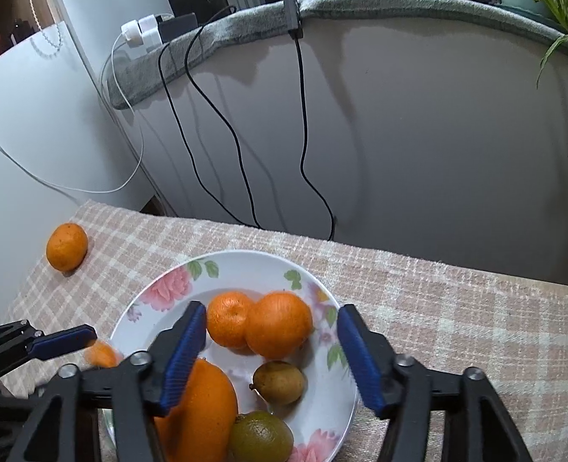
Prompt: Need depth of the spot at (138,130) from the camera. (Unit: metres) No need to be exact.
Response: 0.47 metres.

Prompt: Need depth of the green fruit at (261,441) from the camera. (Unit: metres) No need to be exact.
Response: 0.09 metres.

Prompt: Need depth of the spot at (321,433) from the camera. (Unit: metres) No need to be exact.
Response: 0.10 metres.

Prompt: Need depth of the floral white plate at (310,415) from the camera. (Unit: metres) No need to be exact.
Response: 0.12 metres.

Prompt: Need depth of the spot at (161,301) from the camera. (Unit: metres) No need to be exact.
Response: 0.18 metres.

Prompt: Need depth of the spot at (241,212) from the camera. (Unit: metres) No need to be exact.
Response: 0.55 metres.

